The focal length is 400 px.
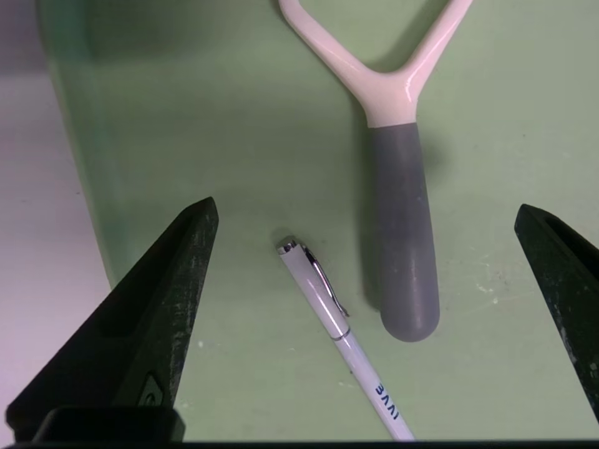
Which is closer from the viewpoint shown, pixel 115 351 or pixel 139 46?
pixel 115 351

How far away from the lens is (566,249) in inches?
3.60

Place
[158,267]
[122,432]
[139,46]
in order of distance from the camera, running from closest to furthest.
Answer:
[122,432]
[158,267]
[139,46]

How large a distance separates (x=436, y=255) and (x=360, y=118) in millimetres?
65

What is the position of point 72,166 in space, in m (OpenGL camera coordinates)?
(-0.085, 0.022, -0.158)

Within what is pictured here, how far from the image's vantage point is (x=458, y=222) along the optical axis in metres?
0.160

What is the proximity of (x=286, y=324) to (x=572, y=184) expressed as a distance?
0.435 feet

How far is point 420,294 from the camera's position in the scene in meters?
0.147

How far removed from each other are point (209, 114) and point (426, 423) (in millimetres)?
169

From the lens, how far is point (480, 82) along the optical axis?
0.473 feet

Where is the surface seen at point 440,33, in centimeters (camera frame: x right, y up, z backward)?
(4.8, 6.4, -13.2)

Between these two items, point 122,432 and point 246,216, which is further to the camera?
point 246,216

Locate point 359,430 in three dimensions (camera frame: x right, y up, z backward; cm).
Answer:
(2.9, -9.9, -18.9)

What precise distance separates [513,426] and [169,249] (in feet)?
0.623

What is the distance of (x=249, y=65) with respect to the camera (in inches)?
5.67

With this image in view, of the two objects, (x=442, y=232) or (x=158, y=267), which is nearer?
(x=158, y=267)

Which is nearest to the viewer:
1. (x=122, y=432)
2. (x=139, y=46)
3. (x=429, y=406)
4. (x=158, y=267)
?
(x=122, y=432)

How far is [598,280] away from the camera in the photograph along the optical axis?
0.082 m

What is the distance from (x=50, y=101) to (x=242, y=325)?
111mm

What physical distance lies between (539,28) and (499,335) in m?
0.127

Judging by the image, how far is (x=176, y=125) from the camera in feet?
0.493

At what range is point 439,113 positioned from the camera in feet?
0.485

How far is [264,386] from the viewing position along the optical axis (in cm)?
18.2
